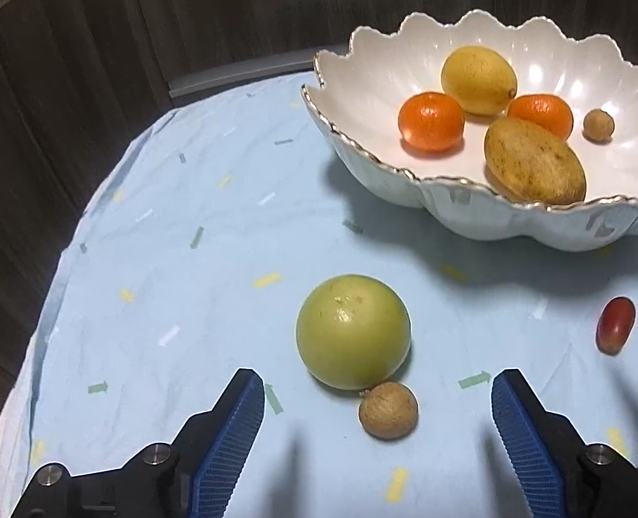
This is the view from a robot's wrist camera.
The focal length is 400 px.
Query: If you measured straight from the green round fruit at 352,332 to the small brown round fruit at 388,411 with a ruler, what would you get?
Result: roughly 1.3 inches
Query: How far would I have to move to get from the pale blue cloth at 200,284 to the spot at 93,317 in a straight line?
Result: roughly 3.0 inches
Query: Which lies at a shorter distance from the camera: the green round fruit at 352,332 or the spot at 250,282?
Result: the green round fruit at 352,332
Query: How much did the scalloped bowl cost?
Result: Can't tell from the photo
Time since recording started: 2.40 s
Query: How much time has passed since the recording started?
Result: 2.40 s have passed since the recording started.
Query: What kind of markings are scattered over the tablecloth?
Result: Small coloured dashes and arrows
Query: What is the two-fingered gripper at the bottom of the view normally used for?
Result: Grasping and picking up objects
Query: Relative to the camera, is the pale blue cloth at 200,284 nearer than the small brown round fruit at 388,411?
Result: no
